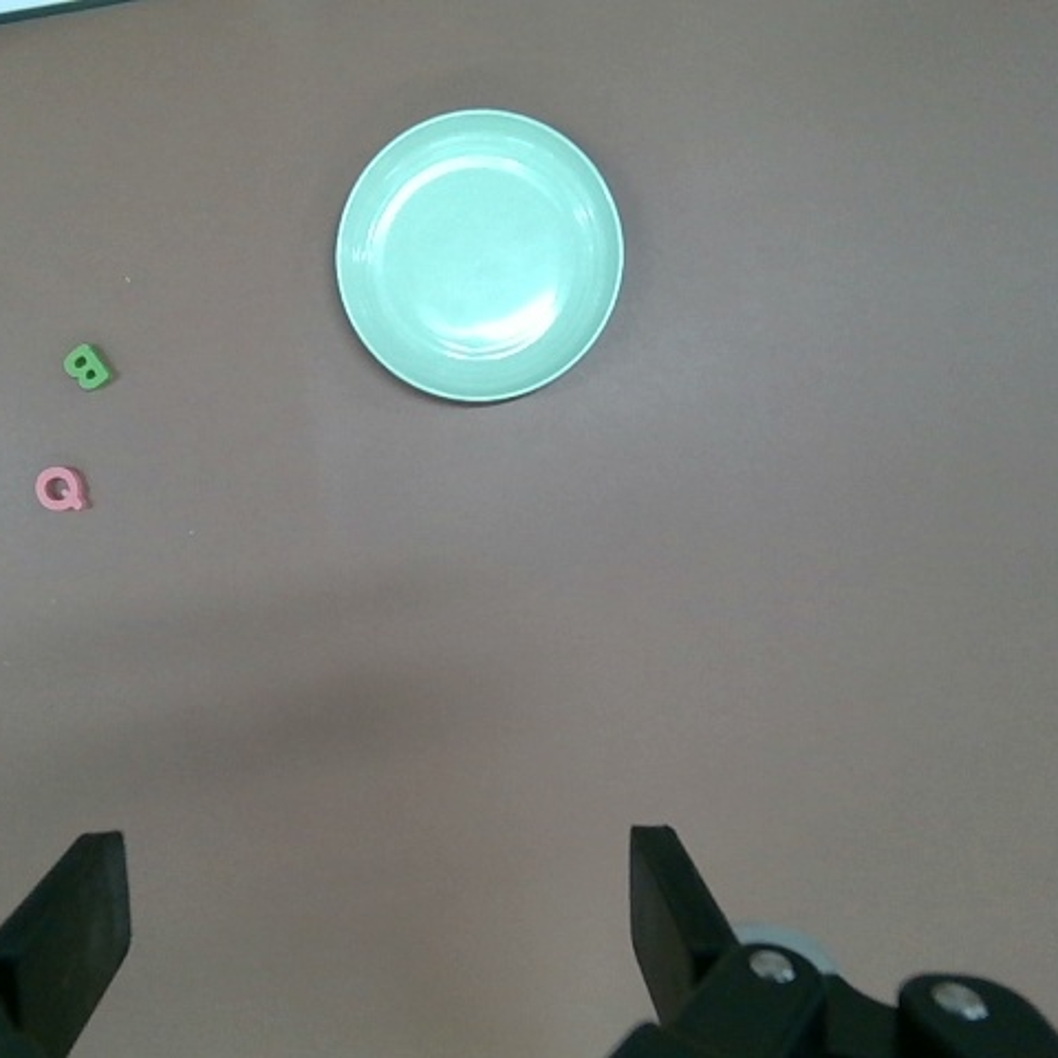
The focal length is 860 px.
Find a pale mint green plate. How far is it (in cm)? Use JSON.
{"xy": [481, 254], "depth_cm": 60.1}
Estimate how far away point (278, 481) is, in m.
0.630
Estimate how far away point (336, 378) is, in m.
0.622
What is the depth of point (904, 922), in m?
0.636
